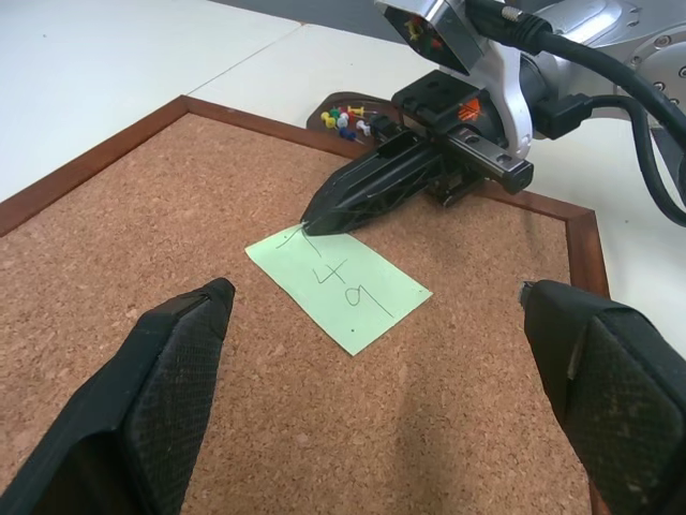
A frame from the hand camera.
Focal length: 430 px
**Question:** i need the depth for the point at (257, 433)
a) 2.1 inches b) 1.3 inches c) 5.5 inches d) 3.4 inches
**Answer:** c

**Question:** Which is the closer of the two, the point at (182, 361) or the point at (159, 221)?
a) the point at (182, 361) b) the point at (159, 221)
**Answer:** a

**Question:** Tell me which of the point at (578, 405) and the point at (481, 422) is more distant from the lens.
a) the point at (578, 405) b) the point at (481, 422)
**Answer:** b

